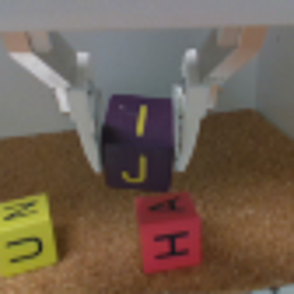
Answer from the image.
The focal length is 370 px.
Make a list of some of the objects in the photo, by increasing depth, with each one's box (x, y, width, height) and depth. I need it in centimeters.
- red letter block: [136, 192, 64, 81], 20.7 cm
- yellow letter block: [0, 196, 56, 80], 21.8 cm

